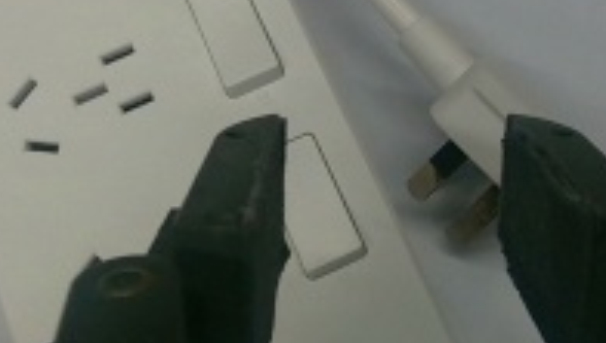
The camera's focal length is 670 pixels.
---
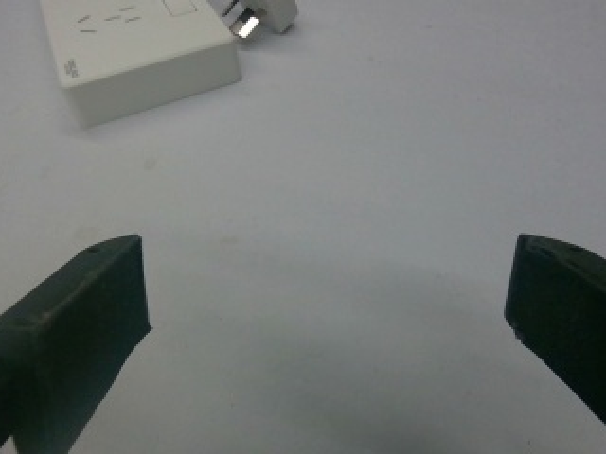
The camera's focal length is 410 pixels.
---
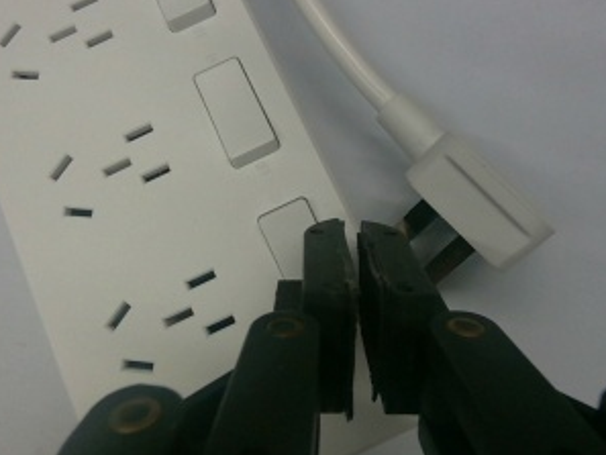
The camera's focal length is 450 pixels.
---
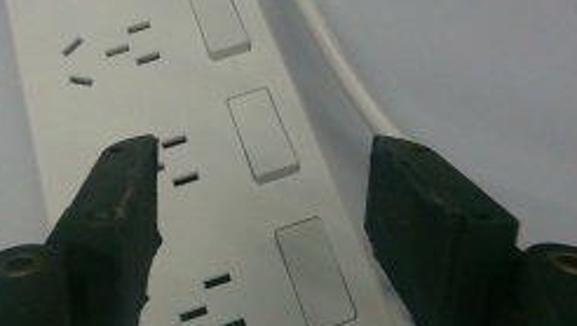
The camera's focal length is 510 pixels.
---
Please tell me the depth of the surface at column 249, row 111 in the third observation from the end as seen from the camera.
208 millimeters
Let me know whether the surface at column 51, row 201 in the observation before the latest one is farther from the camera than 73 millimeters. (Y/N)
Y
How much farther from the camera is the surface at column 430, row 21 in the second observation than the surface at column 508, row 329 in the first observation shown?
97 millimeters
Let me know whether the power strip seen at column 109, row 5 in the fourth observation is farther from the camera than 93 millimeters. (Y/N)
Y
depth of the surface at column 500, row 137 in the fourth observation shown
189 millimeters
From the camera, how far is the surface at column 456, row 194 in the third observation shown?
103 millimeters
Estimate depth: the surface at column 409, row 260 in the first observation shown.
142 millimeters
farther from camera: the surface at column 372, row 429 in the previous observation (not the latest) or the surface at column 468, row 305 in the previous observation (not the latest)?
the surface at column 468, row 305 in the previous observation (not the latest)
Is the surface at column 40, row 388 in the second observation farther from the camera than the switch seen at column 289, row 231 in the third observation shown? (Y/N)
N
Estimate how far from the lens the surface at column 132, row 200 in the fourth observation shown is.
77 millimeters
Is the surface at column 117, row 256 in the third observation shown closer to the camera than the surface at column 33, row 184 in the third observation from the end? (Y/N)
Y
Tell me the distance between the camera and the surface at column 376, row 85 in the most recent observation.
193 millimeters
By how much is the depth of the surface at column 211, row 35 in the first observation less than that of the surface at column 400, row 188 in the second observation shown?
25 millimeters
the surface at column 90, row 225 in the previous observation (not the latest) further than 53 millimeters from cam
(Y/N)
Y
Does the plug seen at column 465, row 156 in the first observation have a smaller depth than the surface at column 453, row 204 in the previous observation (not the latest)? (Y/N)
N
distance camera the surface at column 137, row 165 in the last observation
87 millimeters
